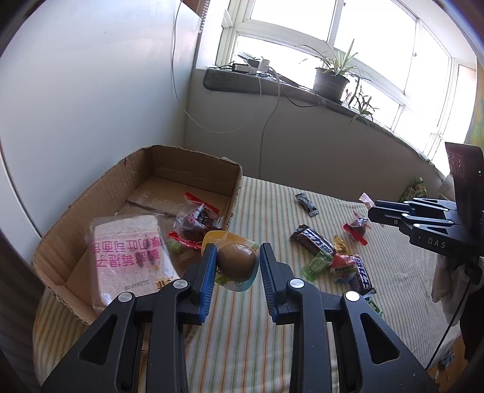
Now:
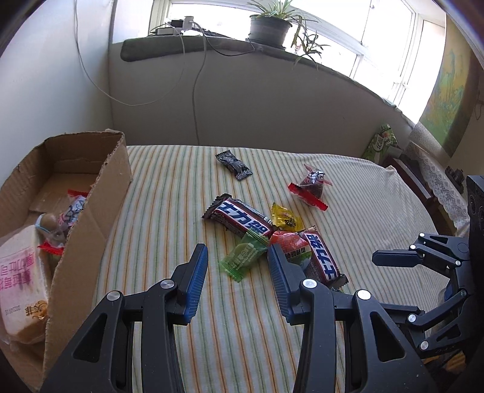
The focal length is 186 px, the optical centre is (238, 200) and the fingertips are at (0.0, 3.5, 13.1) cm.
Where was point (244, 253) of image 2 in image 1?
[318, 264]
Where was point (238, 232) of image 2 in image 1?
[313, 250]
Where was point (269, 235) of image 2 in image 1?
[333, 254]
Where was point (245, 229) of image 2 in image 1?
[319, 249]
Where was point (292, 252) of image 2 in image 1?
[345, 266]
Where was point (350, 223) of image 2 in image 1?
[380, 257]
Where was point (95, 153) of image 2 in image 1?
[205, 172]
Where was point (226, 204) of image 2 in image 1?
[308, 231]
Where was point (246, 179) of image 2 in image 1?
[315, 216]
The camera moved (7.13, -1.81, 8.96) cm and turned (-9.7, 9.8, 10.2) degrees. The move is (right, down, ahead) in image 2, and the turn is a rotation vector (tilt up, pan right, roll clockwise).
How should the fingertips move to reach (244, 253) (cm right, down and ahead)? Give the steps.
In image 1: (318, 264)
Lens distortion: too large to triangulate
Depth by eye: about 16.1 cm
Right of the camera = (x - centre x) * depth / focal length = (244 - 238) * 16.1 / 186 = 0.5 cm
Down from the camera = (y - centre y) * depth / focal length = (253 - 200) * 16.1 / 186 = 4.6 cm
Offset = (right, down, depth) - fingertips = (0.5, 4.6, 16.1) - (0.0, 3.5, 13.1) = (0.5, 1.1, 3.0) cm
Between the fingers? no
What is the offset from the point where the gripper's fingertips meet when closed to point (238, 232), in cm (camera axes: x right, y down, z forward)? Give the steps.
In image 1: (313, 250)
Lens distortion: too large to triangulate
Depth by eye: about 17.8 cm
Right of the camera = (x - centre x) * depth / focal length = (238 - 238) * 17.8 / 186 = 0.0 cm
Down from the camera = (y - centre y) * depth / focal length = (232 - 200) * 17.8 / 186 = 3.1 cm
Offset = (right, down, depth) - fingertips = (0.0, 3.1, 17.8) - (0.0, 3.5, 13.1) = (0.0, -0.4, 4.7) cm
Between the fingers? no
